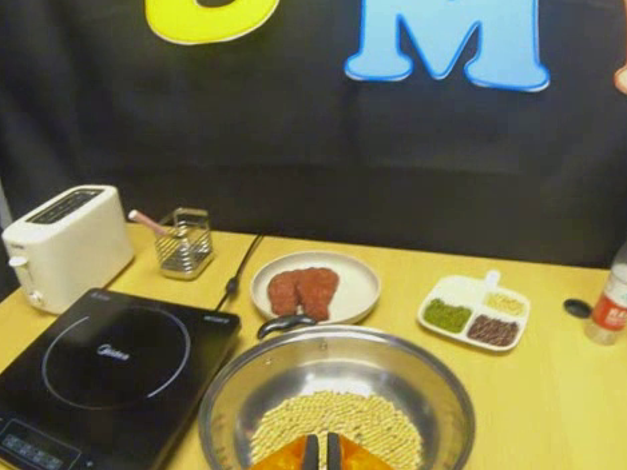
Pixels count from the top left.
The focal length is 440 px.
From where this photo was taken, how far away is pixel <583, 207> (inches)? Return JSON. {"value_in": 29.2}
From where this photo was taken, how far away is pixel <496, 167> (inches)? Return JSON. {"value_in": 30.0}
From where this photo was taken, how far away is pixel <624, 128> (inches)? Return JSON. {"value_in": 25.7}
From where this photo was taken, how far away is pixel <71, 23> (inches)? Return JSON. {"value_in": 29.9}
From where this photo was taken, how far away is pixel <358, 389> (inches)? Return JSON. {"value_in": 19.1}
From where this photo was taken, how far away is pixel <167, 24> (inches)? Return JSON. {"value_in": 29.1}
